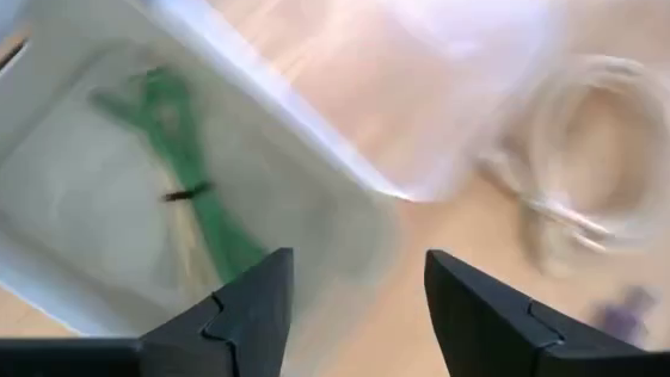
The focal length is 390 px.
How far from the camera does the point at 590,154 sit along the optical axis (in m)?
0.32

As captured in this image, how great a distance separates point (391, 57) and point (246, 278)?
23.3cm

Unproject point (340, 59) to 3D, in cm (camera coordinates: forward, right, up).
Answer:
(26.7, 0.4, 8.9)

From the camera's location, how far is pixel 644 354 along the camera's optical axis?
0.04m

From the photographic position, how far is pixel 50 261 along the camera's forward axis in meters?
0.21

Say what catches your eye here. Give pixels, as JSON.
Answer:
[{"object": "green cable", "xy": [195, 201]}]

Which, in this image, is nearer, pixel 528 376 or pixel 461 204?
pixel 528 376

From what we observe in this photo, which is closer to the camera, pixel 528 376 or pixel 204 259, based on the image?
pixel 528 376

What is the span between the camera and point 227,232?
243mm

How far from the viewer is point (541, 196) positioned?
30.5 centimetres

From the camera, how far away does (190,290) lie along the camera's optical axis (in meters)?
0.24

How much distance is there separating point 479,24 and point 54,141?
30.0 cm

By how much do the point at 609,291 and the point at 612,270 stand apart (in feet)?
0.06

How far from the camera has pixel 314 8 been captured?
263 millimetres

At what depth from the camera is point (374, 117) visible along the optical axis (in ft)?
0.90

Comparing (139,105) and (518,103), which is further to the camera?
(518,103)

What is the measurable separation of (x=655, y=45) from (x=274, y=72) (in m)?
0.33

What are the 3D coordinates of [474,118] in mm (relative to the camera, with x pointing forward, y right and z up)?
(294, 105, 52)
